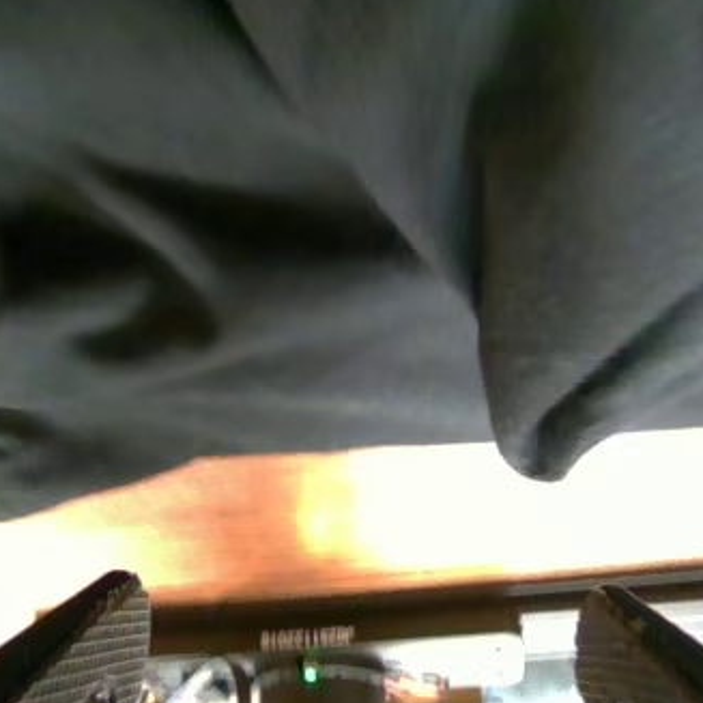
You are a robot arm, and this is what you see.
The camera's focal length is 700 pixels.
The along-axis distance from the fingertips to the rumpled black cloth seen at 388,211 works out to 9.2 centimeters.
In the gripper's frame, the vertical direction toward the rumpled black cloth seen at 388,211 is up.
